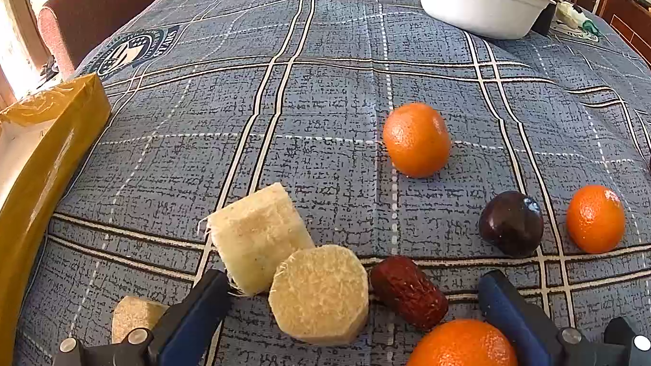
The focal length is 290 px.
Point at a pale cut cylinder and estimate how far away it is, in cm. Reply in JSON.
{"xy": [257, 232], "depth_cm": 8.8}
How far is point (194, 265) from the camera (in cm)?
11.5
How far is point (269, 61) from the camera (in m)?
0.21
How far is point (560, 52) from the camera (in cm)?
22.1
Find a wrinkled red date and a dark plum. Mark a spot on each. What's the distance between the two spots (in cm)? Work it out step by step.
Wrinkled red date: at (403, 286), depth ≈ 9.6 cm
Dark plum: at (511, 224), depth ≈ 10.7 cm
Offset in the image plane ≈ 5.1 cm
Depth offset = 10.7 − 9.6 = 1.1 cm
Straight-line distance = √(offset in the image plane² + depth offset²) = √(5.1² + 1.1²) = 5.2 cm
